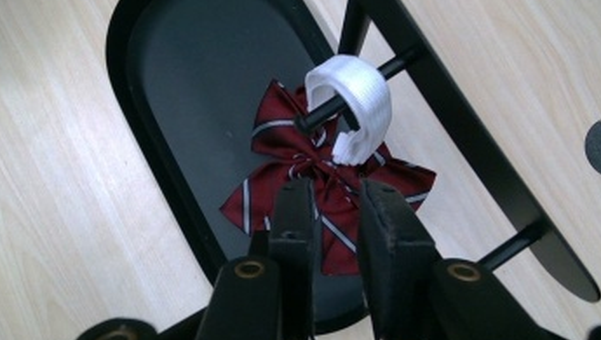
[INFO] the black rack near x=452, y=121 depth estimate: 11.8 cm
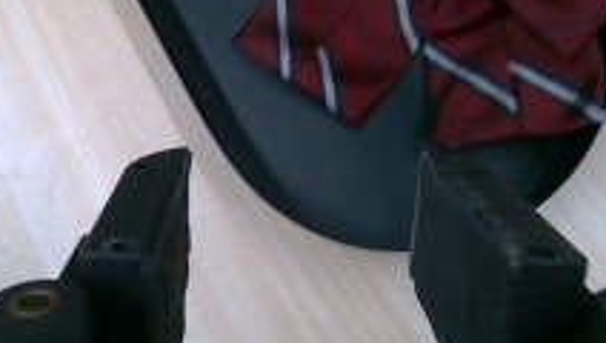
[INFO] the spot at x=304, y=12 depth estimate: 25.4 cm
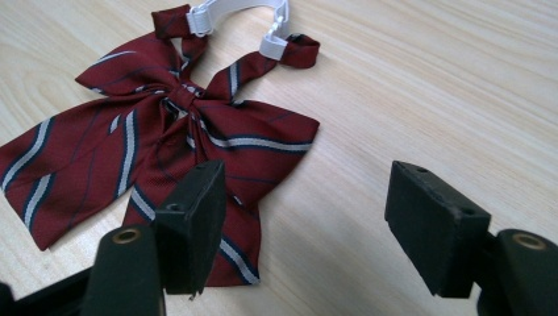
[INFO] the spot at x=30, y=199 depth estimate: 13.1 cm
